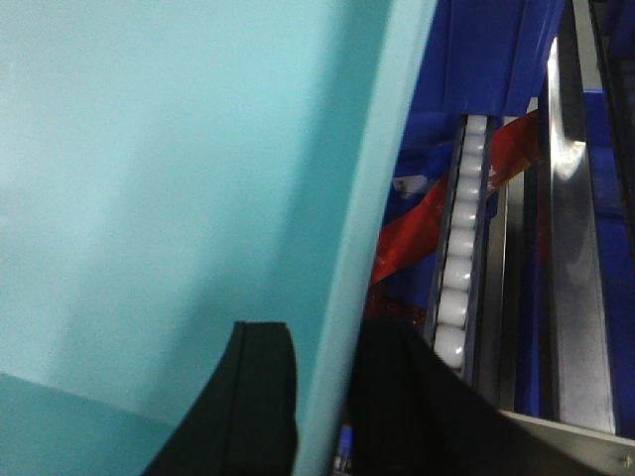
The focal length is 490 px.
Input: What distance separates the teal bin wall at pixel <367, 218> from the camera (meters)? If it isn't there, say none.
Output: 0.12
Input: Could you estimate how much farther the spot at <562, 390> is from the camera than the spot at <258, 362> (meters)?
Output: 0.24
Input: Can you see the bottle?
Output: No
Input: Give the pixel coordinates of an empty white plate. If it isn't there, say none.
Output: none
